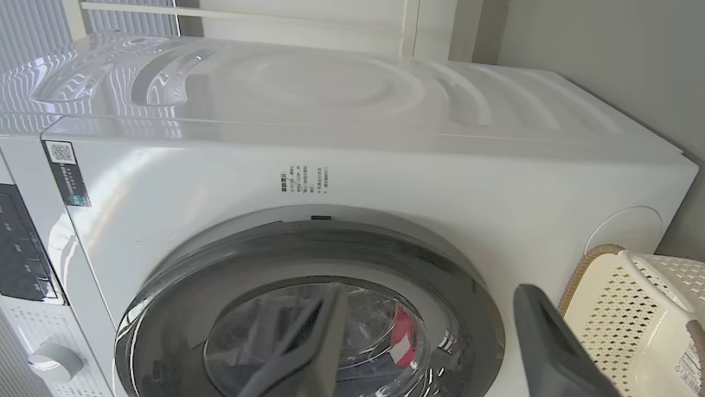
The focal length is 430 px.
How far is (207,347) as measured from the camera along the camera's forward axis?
555 millimetres

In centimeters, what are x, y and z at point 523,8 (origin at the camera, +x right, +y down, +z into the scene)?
(43.1, -47.9, 108.7)

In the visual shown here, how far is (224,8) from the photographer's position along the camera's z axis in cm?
136.5

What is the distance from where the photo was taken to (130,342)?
485 mm

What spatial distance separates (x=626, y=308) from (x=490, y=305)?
0.221 meters

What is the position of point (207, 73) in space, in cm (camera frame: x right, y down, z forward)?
(-20.1, -17.3, 66.4)

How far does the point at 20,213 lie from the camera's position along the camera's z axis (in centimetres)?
47.2

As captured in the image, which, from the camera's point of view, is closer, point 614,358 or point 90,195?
point 90,195

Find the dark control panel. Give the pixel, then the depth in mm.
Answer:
[1,237], 490 mm

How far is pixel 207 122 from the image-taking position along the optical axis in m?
0.486

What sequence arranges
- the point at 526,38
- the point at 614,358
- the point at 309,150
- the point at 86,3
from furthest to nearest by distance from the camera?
1. the point at 86,3
2. the point at 526,38
3. the point at 614,358
4. the point at 309,150

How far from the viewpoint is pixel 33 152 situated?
44.1 centimetres

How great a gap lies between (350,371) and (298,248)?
34.3 cm

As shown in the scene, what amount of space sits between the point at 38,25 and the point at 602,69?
1.451 meters

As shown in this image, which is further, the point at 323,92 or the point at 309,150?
the point at 323,92

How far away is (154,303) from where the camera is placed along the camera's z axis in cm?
46.8

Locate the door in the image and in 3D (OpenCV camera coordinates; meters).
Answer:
(470, 331), at (0.151, 0.171, 0.520)

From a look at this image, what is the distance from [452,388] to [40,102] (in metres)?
0.617

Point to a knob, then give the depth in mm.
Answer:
(55, 362), 550 mm

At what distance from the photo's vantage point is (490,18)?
1.180 m
